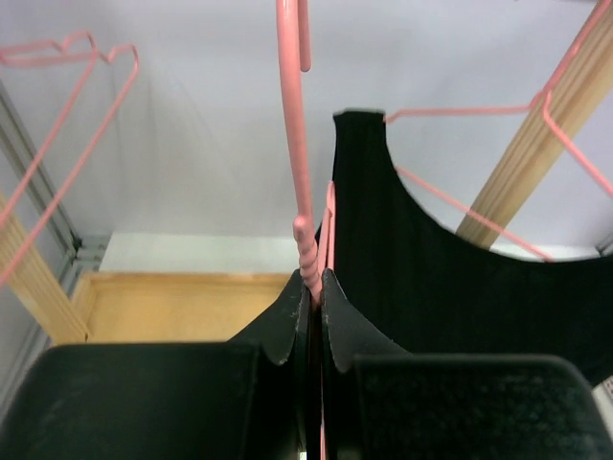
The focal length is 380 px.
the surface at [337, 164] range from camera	46.8cm
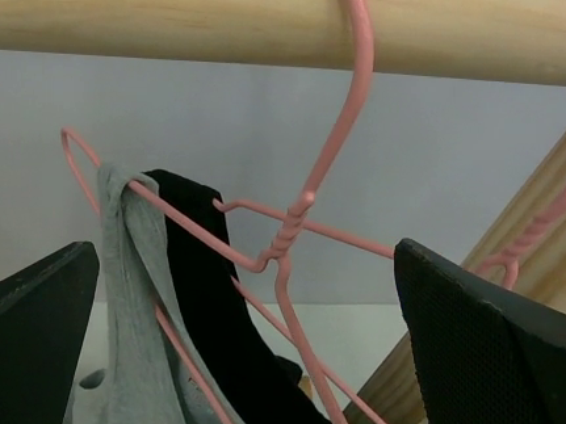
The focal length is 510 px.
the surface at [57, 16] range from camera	9.5cm
